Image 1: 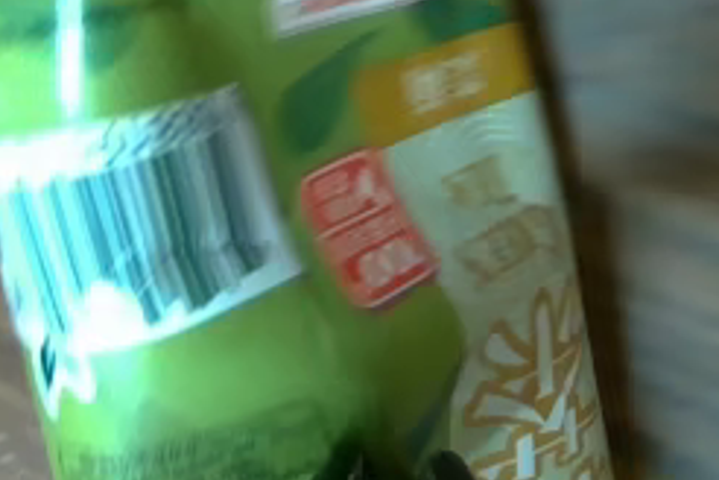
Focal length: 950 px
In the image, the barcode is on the left.
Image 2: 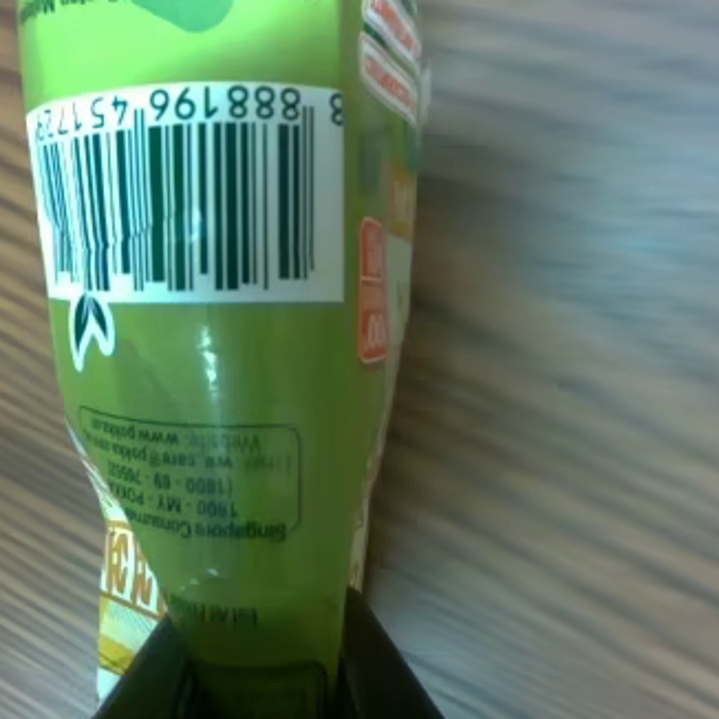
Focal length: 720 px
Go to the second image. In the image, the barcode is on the left.
